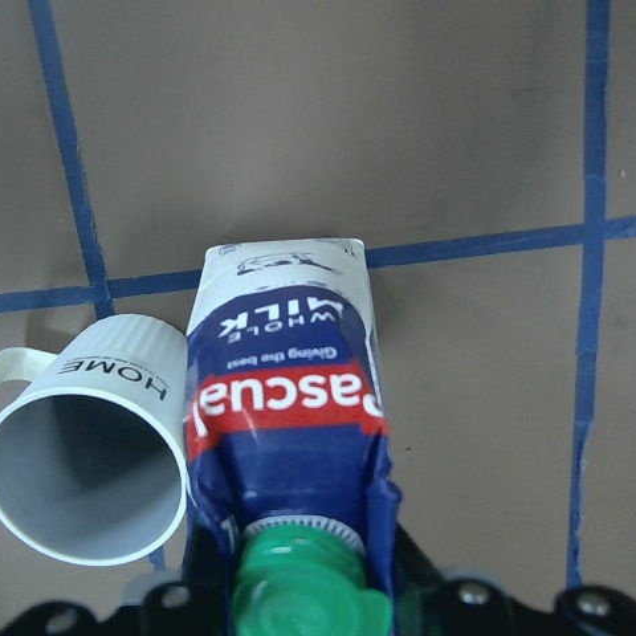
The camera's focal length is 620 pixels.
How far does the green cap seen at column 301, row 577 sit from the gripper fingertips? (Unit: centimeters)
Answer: Distance is 3.6 cm.
